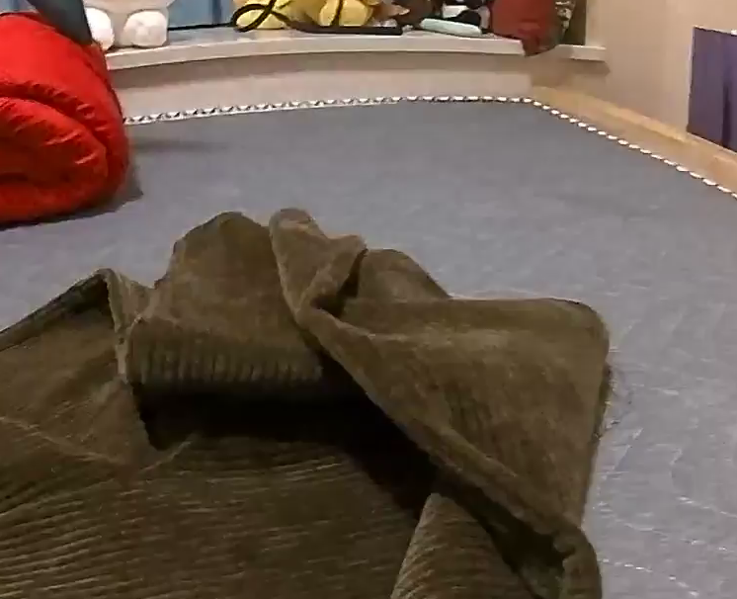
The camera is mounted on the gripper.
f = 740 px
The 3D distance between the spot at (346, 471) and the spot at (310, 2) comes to 1363 mm.
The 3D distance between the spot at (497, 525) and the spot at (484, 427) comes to 47 mm.
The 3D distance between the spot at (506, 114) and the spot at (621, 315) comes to 875 mm.
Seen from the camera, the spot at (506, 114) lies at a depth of 1397 mm.
